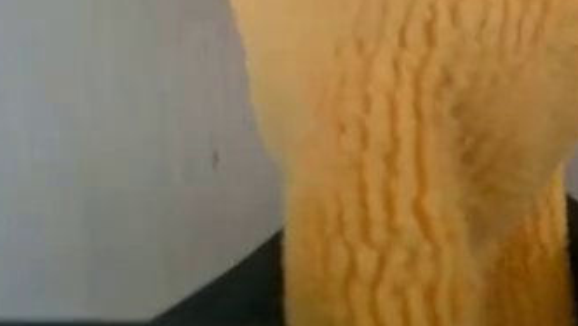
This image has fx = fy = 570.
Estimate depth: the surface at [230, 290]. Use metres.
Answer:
Approximately 0.068m.
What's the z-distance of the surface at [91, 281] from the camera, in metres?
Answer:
0.115m from the camera.
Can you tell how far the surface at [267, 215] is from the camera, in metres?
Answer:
It's about 0.110m away.
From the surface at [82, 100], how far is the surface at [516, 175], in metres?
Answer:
It's about 0.083m.
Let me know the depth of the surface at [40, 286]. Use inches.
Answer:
It's 4.6in away.
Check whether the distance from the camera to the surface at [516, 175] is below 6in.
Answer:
Yes.
